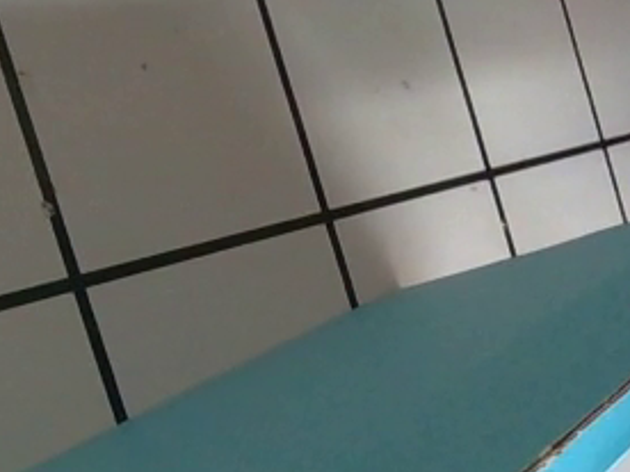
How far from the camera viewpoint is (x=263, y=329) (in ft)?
0.924

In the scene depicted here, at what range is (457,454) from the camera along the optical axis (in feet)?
0.404

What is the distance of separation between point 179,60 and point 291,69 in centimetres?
4.7

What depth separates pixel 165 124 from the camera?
27.5 cm

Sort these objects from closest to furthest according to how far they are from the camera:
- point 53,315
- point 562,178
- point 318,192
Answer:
point 53,315 → point 318,192 → point 562,178

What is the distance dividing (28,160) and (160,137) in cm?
4.4

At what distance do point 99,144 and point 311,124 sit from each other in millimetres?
85

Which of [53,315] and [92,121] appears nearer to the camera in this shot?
[53,315]

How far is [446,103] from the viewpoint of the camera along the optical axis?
37.3 cm

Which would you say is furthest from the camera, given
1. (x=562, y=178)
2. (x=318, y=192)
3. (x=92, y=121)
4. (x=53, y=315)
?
(x=562, y=178)

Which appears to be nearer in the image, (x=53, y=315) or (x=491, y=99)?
(x=53, y=315)

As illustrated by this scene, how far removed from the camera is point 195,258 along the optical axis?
270 mm

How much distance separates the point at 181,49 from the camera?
28.7cm

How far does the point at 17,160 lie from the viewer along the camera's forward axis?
0.785 feet

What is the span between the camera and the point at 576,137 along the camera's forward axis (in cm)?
43.6

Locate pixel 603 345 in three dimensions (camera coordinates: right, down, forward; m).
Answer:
(0.049, 0.019, 0.154)

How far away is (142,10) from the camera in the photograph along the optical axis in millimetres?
280

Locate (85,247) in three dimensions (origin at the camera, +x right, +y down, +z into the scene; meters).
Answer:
(-0.063, 0.003, 0.246)

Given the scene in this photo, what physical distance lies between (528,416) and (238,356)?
5.98 inches

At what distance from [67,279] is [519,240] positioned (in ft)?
0.695

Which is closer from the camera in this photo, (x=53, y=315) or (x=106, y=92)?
(x=53, y=315)

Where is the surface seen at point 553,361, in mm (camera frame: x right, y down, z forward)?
(41, 22, 154)

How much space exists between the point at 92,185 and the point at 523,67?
236 mm
